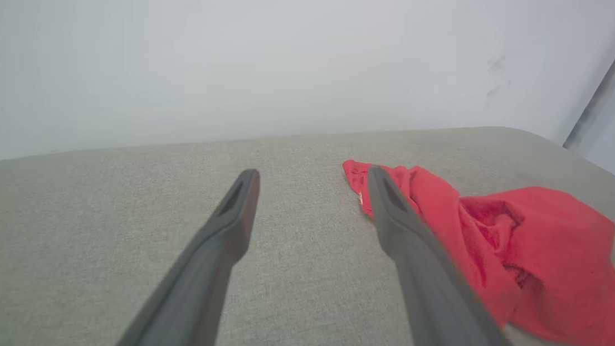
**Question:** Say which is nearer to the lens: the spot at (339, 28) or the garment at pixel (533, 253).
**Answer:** The garment at pixel (533, 253).

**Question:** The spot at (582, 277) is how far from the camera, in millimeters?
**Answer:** About 186 millimeters.

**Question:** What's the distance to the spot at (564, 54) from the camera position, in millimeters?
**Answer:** About 750 millimeters.

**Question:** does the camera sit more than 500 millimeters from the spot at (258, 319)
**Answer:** No.

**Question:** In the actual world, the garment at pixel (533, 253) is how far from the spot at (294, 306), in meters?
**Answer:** About 0.189 meters.

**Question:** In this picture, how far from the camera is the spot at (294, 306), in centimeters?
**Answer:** About 22.7 centimeters.

